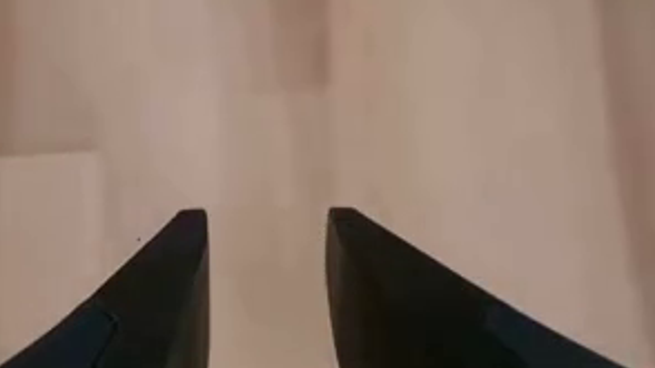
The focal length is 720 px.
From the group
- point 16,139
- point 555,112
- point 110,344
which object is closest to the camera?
point 110,344

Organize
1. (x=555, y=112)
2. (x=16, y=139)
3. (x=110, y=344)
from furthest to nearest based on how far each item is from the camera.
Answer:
(x=555, y=112) > (x=16, y=139) > (x=110, y=344)

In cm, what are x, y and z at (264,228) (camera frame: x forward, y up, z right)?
(28.5, -1.7, -2.6)

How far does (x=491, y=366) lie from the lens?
0.218 ft

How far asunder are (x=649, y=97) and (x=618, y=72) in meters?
0.016

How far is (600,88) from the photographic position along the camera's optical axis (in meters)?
0.311

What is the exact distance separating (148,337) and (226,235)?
21.8cm

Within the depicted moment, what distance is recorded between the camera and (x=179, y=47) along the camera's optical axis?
0.928ft

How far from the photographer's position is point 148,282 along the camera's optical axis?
78 millimetres

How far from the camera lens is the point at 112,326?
0.220ft

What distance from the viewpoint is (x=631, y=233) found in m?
0.310

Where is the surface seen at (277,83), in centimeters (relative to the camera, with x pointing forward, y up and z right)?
(28.9, 4.0, -2.1)

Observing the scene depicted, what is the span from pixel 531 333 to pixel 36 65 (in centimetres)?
24.9

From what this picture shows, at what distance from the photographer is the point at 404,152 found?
296mm

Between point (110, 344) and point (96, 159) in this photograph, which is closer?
point (110, 344)

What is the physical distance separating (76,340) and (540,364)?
1.60 inches

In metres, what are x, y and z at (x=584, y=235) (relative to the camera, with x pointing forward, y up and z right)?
(0.307, -0.019, 0.099)

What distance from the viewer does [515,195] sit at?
0.303 meters

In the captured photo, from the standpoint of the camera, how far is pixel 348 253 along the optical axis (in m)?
0.096

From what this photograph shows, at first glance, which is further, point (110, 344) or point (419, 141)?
point (419, 141)

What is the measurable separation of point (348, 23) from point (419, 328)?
233 millimetres

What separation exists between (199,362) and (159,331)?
0.022 m
